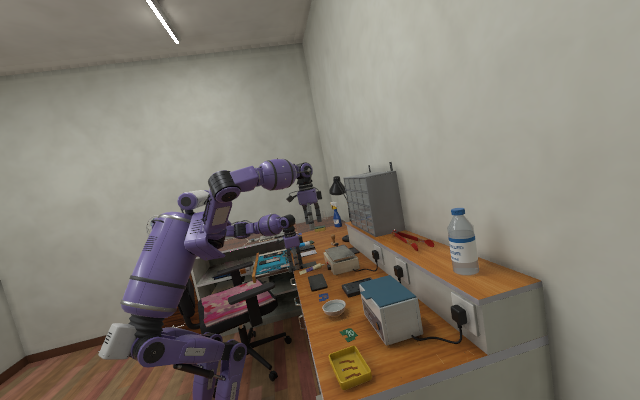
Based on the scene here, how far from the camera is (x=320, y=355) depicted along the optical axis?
0.76 metres

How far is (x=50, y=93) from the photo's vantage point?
2406mm

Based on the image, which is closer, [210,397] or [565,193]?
[565,193]

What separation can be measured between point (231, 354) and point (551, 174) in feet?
4.70

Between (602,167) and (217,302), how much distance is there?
2.03 m

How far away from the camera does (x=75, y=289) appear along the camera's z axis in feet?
8.39

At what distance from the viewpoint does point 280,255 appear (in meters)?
2.15

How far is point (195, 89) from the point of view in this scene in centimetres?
261.6

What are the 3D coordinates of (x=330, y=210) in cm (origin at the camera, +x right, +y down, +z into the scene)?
(11.6, 11.6, 294.7)

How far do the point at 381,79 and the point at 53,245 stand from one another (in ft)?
10.53

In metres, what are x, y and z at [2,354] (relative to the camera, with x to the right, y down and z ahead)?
(-2.779, 1.352, 2.332)

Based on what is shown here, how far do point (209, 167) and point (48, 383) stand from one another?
7.138ft

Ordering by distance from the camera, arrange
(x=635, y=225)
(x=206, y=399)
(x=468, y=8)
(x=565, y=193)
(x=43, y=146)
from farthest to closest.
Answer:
1. (x=43, y=146)
2. (x=206, y=399)
3. (x=468, y=8)
4. (x=565, y=193)
5. (x=635, y=225)

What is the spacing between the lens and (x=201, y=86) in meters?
2.62

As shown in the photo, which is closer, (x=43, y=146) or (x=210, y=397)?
(x=210, y=397)

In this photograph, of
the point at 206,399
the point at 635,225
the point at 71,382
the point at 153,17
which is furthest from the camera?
the point at 71,382

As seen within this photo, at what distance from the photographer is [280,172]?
1.02m

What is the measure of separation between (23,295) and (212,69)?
108.96 inches

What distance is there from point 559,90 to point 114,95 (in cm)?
319.6

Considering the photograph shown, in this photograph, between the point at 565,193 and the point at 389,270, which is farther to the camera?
the point at 389,270

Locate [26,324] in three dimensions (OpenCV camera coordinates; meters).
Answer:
(-2.758, 1.170, 2.505)

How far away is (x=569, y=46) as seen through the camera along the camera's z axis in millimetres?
504

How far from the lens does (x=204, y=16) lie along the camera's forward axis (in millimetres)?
2059
